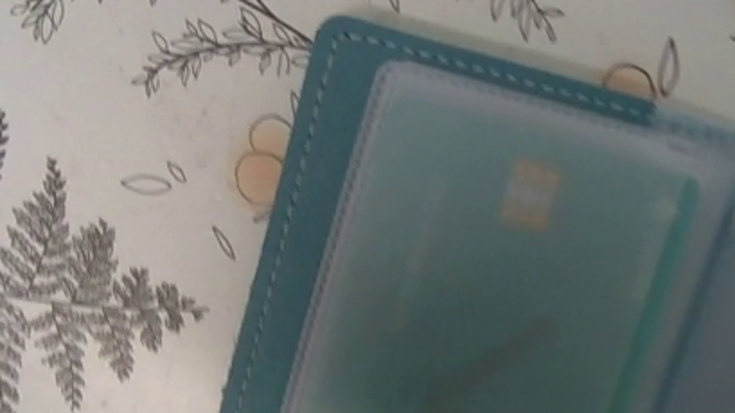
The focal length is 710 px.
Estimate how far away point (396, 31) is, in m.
0.122
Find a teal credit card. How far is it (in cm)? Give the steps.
Position in the image: (507, 241)
Edge pixels: (310, 309), (628, 407)
Apparent size = sqrt((628 - 310)^2 + (407 - 309)^2) = 333 px
Physical size: about 5.8 cm
Distance = focal length * physical size / apparent size = 710 * 5.8 / 333 = 12.4 cm
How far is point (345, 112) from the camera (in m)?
0.122
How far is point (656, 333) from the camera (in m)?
0.122
